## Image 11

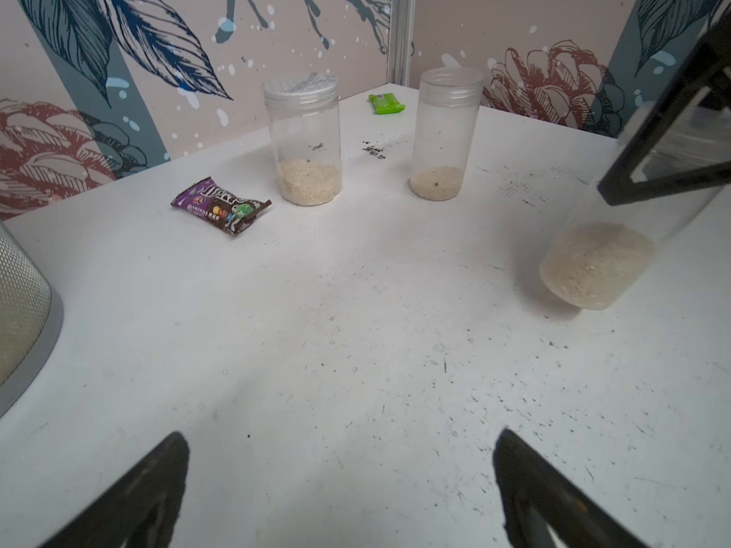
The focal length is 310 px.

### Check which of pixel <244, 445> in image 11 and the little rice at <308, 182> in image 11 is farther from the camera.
little rice at <308, 182> in image 11

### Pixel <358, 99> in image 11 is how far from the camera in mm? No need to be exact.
662

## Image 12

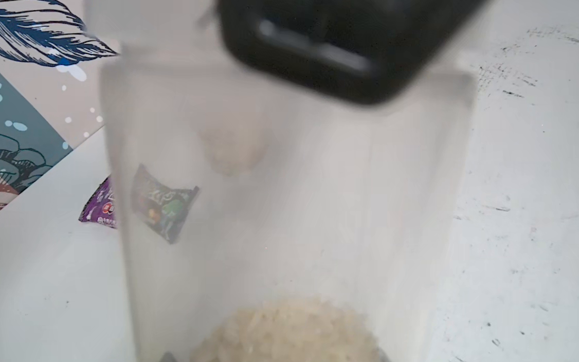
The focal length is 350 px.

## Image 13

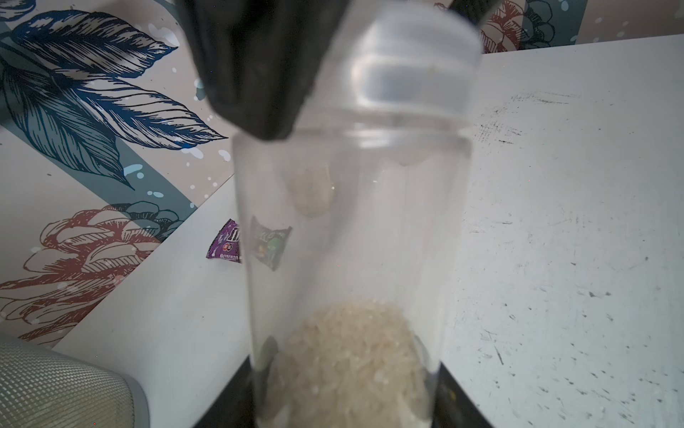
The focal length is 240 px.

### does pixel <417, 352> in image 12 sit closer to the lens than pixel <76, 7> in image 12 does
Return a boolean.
true

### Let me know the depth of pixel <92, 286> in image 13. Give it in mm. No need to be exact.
405

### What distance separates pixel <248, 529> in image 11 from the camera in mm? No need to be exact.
167

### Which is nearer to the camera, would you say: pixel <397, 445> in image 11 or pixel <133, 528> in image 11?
pixel <133, 528> in image 11

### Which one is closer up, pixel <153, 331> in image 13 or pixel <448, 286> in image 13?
pixel <448, 286> in image 13

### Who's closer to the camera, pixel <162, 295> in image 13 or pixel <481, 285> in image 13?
pixel <481, 285> in image 13

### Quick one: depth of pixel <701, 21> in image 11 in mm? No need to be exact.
437

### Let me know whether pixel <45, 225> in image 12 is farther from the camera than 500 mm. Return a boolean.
false

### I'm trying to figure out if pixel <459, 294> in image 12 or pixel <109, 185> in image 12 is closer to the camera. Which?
pixel <459, 294> in image 12

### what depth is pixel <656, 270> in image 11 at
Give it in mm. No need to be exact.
315

